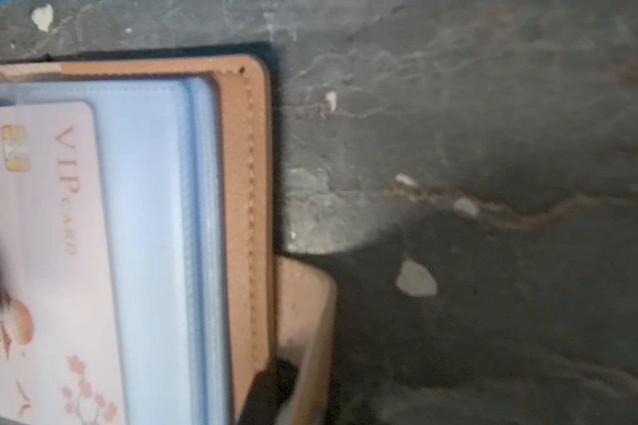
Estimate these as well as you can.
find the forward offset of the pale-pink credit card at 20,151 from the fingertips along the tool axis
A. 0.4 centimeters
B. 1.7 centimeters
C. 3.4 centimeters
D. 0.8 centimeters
C

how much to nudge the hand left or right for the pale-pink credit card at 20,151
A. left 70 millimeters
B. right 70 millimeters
A

